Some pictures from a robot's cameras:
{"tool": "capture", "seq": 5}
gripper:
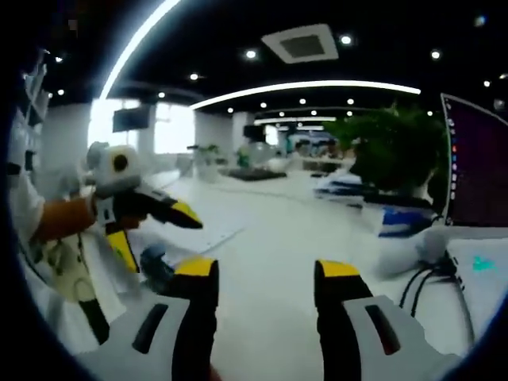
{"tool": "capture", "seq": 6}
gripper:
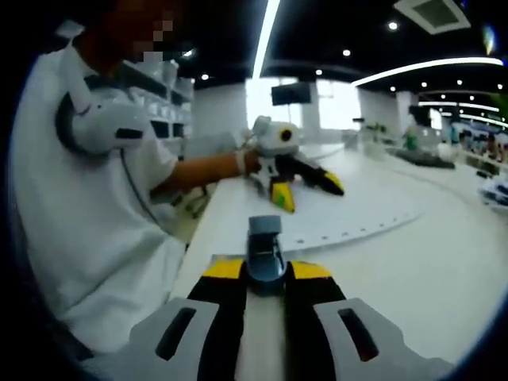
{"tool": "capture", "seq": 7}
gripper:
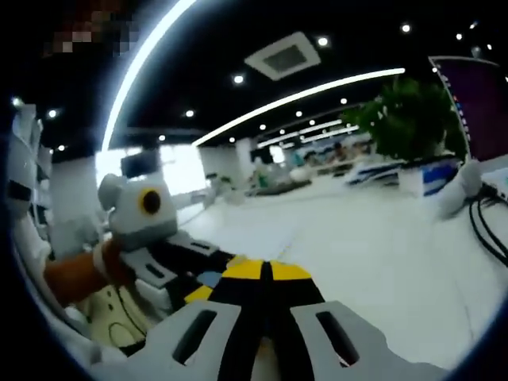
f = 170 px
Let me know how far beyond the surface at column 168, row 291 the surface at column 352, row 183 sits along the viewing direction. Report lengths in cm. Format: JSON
{"value_cm": 43.5}

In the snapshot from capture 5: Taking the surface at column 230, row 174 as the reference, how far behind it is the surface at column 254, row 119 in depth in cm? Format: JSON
{"value_cm": 443.7}

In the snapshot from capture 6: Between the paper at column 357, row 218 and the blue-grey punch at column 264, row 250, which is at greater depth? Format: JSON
{"value": "paper"}

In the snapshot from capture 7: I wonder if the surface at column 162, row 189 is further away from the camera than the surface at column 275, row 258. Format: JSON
{"value": false}

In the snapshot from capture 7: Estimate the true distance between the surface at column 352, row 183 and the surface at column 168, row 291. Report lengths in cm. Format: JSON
{"value_cm": 58.0}

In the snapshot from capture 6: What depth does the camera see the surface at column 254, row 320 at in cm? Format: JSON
{"value_cm": 8.2}

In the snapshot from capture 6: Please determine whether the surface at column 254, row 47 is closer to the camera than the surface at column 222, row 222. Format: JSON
{"value": false}

